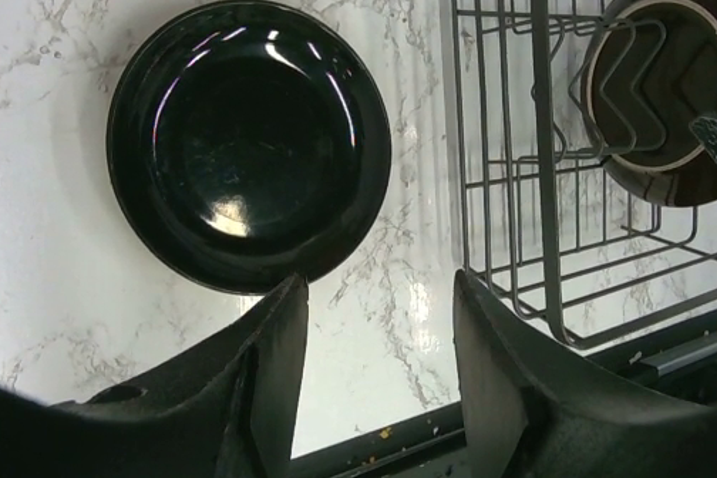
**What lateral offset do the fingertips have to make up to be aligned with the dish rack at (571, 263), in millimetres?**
153 right

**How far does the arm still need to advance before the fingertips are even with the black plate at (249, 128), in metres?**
0.143

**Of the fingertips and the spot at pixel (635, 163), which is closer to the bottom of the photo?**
the fingertips

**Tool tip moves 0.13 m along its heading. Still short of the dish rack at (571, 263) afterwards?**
yes

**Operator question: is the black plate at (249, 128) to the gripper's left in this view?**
yes

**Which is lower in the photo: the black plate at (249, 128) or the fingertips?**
the fingertips

